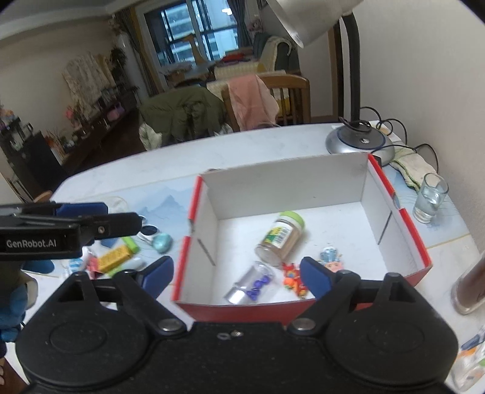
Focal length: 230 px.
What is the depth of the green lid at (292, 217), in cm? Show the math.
Physical size ≈ 3.8 cm
Endpoints: (282, 212), (304, 223)
Apparent size = √((304 - 282)² + (223 - 212)²) = 25 px
Distance from the camera = focal length × physical size / apparent size = 230 × 3.8 / 25 = 35.0 cm
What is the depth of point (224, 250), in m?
0.38
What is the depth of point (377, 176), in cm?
28.7
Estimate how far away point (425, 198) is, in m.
0.29
